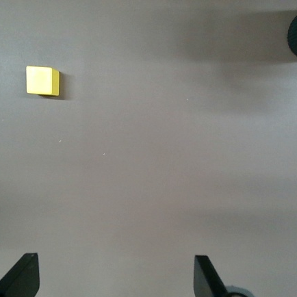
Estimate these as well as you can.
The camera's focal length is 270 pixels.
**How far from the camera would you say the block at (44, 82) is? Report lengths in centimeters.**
About 50.3cm.

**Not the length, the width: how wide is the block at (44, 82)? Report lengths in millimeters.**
About 63mm.

